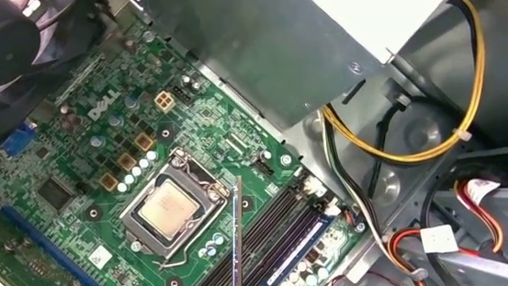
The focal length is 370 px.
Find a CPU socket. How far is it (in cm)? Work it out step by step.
Position in the image: (181, 201)
Edge pixels: (141, 247), (206, 171)
Apparent span = √((206 − 141)² + (247 − 171)²) = 100 px
Physical span ≈ 7.0 cm
Depth = focal length × physical span / apparent span = 370 × 7.0 / 100 = 25.9 cm
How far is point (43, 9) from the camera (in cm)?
18.5
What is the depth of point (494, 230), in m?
0.20
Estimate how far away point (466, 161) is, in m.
0.26
